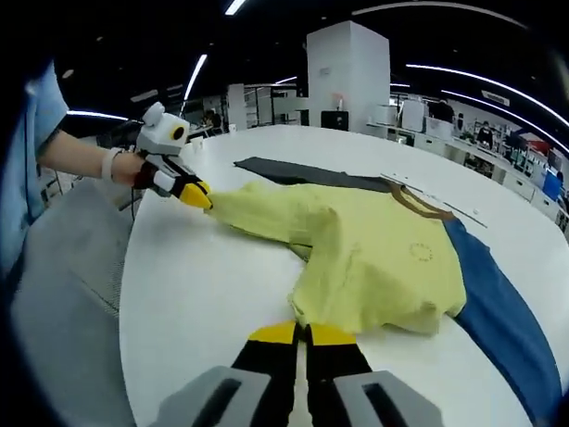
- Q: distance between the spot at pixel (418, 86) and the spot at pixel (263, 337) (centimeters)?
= 669.3
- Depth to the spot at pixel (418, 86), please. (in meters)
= 3.870
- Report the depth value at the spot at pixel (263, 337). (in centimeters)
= 8.1
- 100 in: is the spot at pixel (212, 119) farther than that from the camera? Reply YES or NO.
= YES.
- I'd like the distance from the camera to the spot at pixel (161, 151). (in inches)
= 9.8
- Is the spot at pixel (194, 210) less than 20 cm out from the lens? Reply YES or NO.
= NO.
